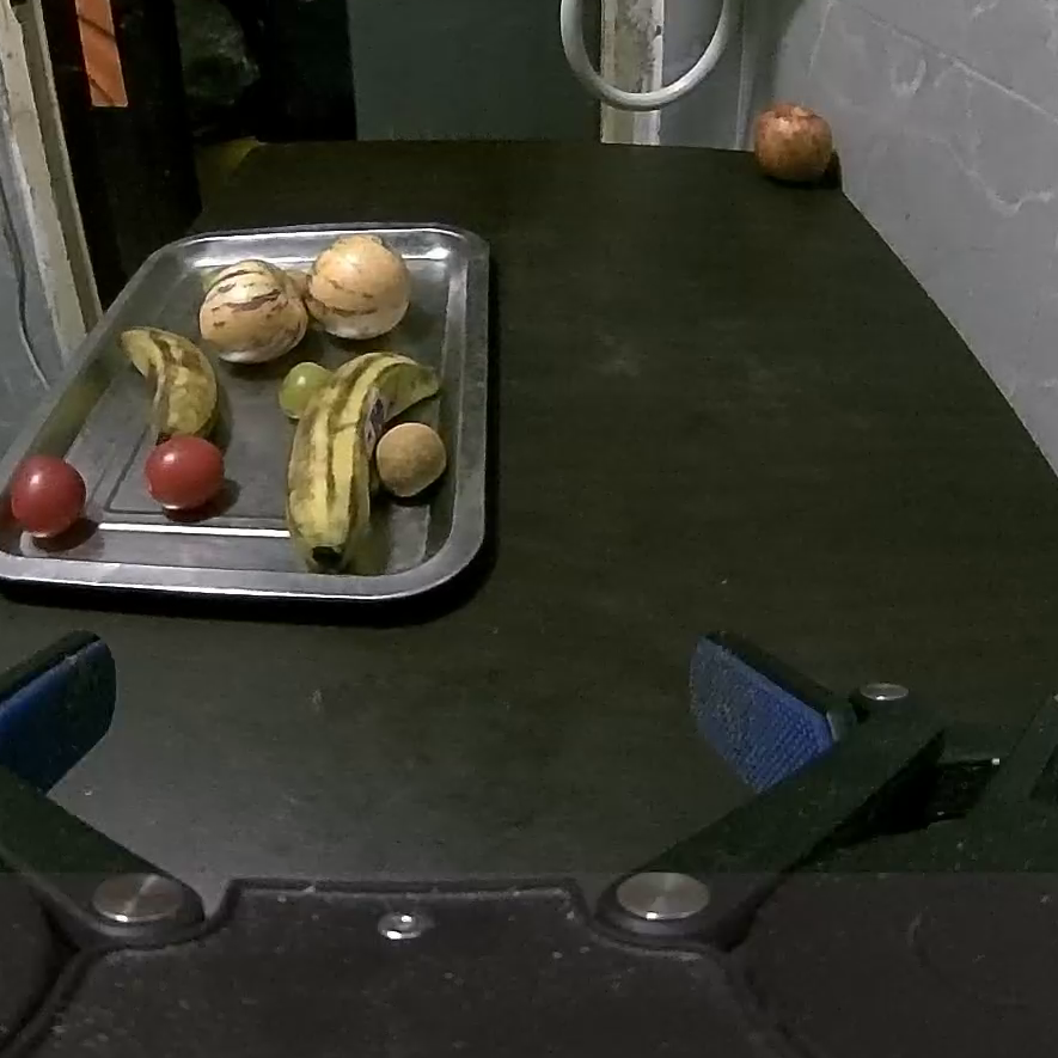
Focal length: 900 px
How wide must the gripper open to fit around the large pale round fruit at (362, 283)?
4.9 cm.
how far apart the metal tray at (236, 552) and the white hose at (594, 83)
65.2 cm.
